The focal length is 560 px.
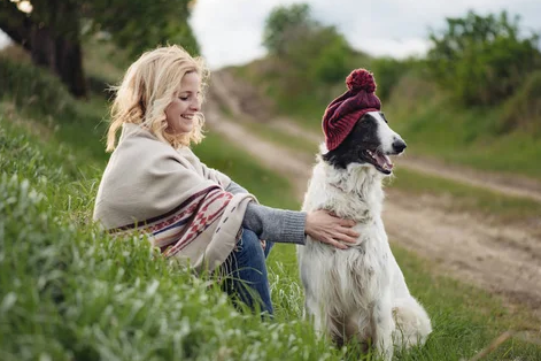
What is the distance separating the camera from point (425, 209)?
10.3m

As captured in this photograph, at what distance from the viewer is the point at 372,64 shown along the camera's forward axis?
2673 cm

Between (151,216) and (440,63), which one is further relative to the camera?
(440,63)

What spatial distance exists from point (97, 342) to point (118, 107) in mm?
1988

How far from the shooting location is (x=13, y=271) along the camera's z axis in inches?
90.3

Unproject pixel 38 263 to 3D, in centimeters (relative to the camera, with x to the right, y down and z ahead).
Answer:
(-101, 36, 244)

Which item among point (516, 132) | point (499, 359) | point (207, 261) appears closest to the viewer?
point (207, 261)

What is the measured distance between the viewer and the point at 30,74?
9.38m

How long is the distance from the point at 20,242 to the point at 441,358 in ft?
8.51

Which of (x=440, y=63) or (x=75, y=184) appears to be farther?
(x=440, y=63)

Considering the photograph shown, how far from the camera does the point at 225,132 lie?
23.5 m

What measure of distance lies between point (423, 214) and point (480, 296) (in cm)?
423

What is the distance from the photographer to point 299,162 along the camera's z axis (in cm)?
1655

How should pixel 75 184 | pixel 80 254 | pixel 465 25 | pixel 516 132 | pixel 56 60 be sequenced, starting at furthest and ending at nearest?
pixel 465 25
pixel 516 132
pixel 56 60
pixel 75 184
pixel 80 254

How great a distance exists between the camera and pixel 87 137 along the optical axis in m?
9.33

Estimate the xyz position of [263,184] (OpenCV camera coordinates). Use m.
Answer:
(-0.15, 0.09, 12.00)

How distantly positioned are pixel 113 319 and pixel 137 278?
0.42 m

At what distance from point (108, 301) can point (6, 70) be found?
7759mm

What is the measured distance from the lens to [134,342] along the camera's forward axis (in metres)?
2.19

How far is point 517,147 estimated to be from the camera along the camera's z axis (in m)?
14.3

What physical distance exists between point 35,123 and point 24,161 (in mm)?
2879

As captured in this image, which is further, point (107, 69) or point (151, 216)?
point (107, 69)

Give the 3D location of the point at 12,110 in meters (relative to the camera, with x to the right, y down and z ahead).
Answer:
(-3.19, -0.85, 7.00)
